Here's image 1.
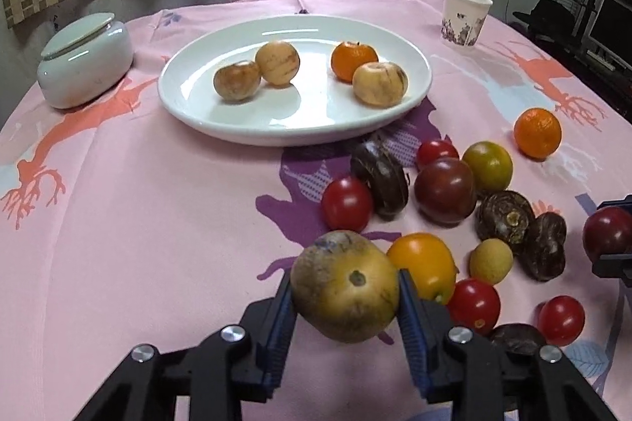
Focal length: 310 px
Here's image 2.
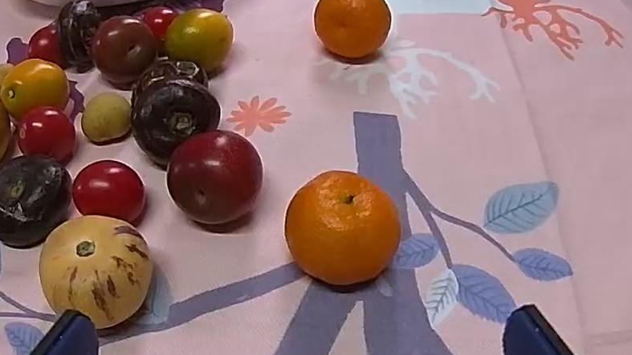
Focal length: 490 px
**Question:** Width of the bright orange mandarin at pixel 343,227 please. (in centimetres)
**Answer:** I'd estimate 4.4cm.

